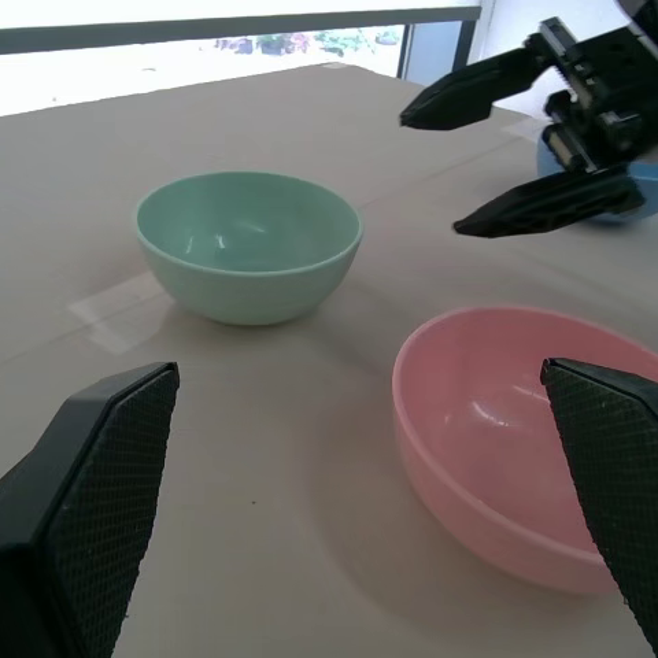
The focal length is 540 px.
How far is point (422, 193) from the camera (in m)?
0.52
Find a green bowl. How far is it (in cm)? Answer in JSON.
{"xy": [246, 246], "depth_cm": 37.5}
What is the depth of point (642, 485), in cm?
7.3
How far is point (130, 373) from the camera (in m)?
0.09
